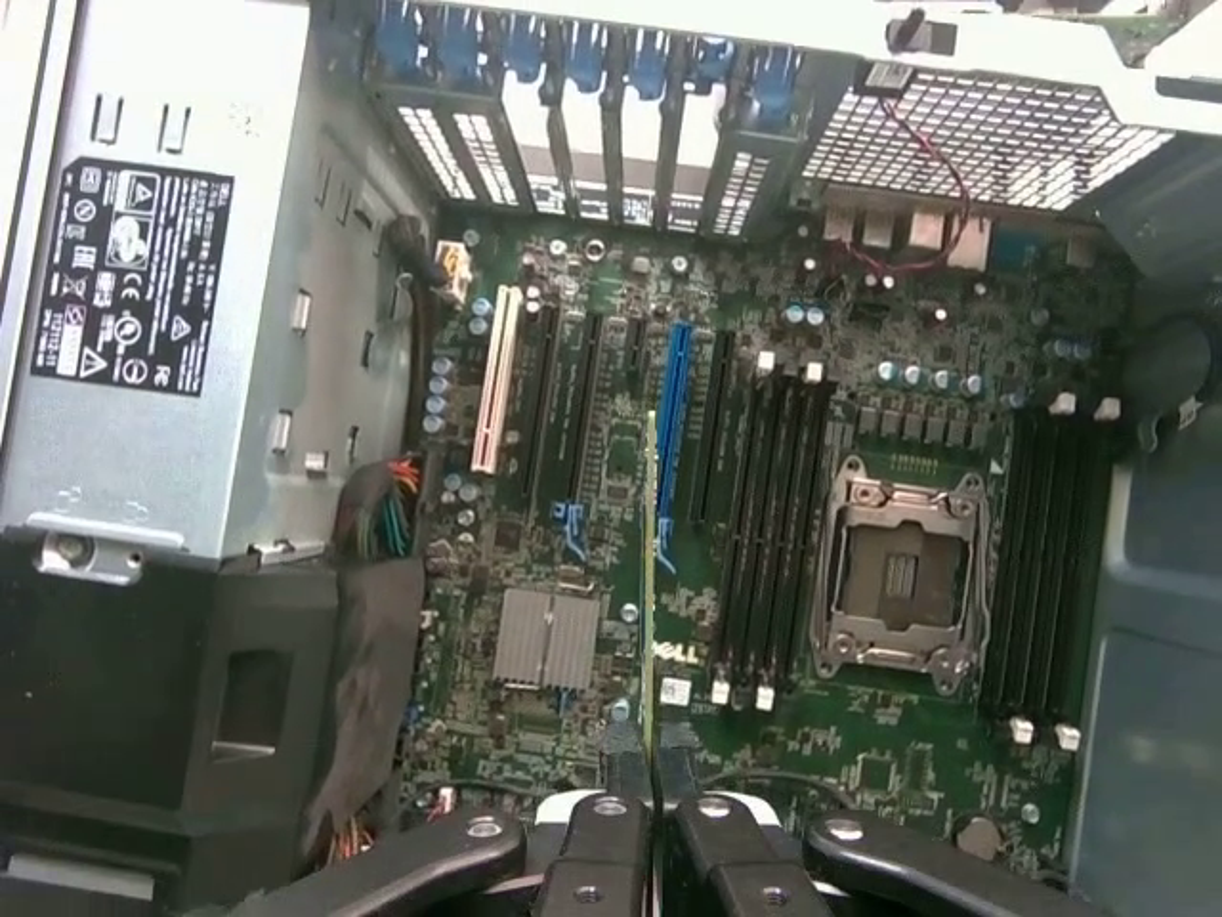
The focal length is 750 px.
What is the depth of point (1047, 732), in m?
0.329
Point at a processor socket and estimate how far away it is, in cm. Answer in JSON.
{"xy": [902, 554], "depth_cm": 34.6}
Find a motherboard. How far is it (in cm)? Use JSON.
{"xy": [842, 554], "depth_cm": 34.5}
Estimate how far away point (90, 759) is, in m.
0.206
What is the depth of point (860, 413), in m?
0.347
